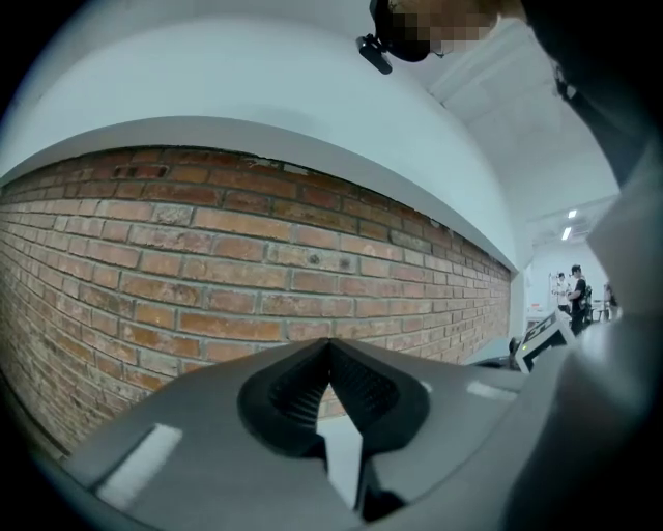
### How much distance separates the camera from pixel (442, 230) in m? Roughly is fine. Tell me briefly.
Seen from the camera, pixel (442, 230) lies at a depth of 0.60 m.

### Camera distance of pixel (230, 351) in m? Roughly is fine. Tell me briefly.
The camera is separated from pixel (230, 351) by 0.27 m.

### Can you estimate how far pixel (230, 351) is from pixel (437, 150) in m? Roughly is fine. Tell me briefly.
Measured point to point, pixel (437, 150) and pixel (230, 351) are 0.93 m apart.

